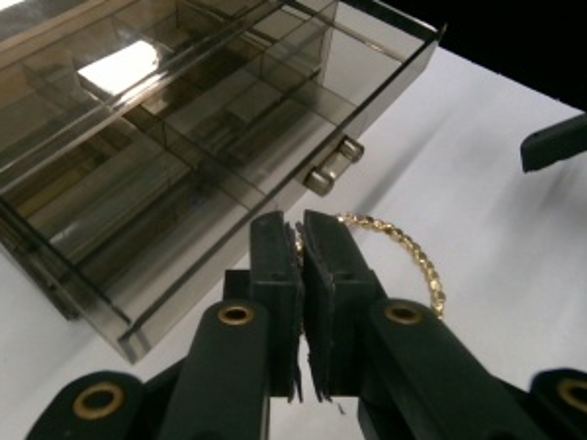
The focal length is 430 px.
Is it more than 39 centimeters from the camera to the box at (130, 114)? Return a boolean.
false

For pixel (470, 306) and pixel (90, 130), which is farther from the camera?
Pixel (470, 306) is further.

Locate a small knob handle with one point.
(333, 165)

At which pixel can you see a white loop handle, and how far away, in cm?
I don't see any white loop handle in this image.

